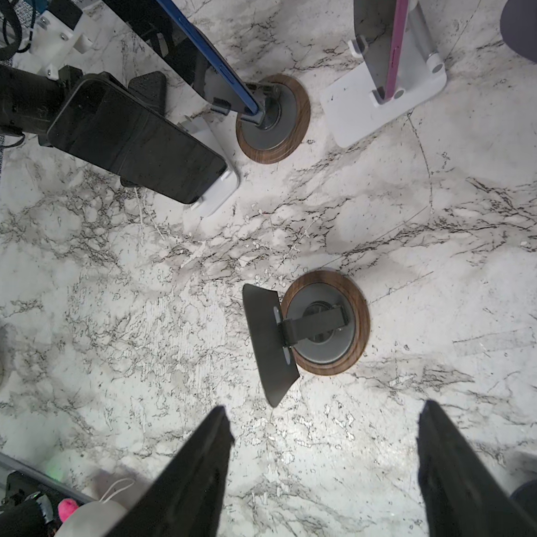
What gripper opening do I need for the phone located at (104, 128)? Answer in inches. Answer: 2.7 in.
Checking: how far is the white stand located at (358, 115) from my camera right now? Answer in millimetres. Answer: 303 mm.
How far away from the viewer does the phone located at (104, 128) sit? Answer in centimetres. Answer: 26.4 cm.
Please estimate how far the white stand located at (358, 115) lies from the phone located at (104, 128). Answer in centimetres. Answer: 22.5 cm.
